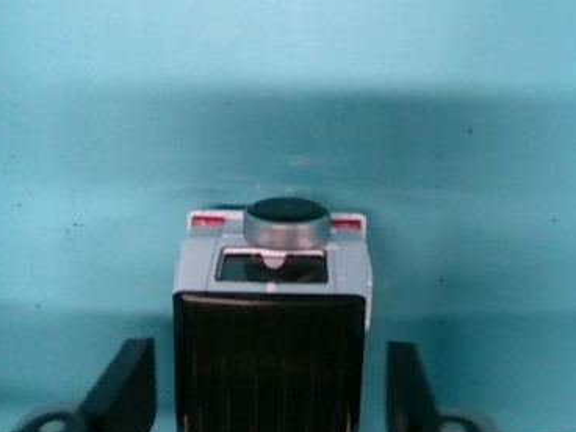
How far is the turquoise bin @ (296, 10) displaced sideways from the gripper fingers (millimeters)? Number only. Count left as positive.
-6

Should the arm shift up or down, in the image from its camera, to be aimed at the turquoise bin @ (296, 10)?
up

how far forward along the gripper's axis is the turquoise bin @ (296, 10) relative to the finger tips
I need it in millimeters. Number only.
21

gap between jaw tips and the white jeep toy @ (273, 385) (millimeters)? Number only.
25

